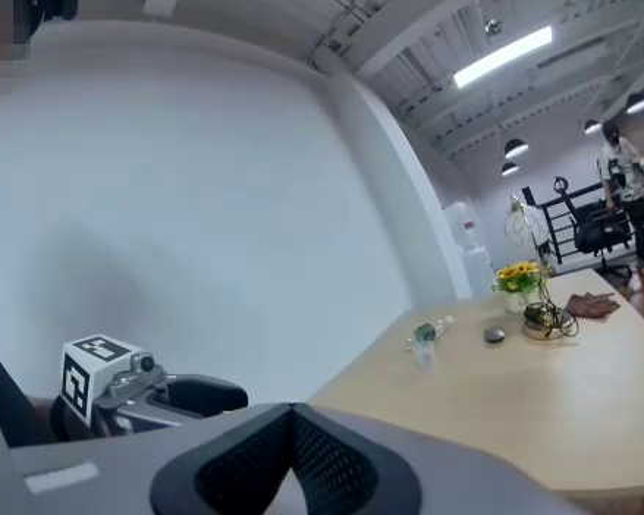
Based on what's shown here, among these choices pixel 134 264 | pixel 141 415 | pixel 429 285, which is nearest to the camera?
pixel 141 415

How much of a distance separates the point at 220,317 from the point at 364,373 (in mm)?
546

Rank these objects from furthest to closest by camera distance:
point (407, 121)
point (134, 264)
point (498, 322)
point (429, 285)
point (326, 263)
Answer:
point (407, 121) → point (429, 285) → point (326, 263) → point (498, 322) → point (134, 264)

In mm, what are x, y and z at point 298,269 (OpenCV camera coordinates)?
(-93, 46, 881)

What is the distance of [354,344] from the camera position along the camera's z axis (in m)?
0.94

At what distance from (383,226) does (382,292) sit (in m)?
0.48

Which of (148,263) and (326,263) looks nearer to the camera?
(148,263)

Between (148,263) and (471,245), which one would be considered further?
(471,245)

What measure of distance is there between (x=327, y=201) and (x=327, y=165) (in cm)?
28.7

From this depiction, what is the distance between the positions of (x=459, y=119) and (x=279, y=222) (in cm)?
483.2

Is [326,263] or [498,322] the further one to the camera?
[326,263]

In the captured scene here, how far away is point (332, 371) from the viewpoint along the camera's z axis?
0.81m

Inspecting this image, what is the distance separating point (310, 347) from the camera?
2.579ft

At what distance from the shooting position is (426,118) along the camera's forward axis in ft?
10.30

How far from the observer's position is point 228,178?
812 mm

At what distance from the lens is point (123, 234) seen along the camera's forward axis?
501 millimetres

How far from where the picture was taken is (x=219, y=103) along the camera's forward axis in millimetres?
926

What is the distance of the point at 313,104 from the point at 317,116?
0.13 meters

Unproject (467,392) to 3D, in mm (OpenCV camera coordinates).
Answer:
(363, 307, 430)

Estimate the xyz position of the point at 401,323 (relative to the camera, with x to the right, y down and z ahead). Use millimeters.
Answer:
(431, 342, 1132)

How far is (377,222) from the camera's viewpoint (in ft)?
4.73

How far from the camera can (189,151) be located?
739mm

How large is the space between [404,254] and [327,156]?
0.82 meters
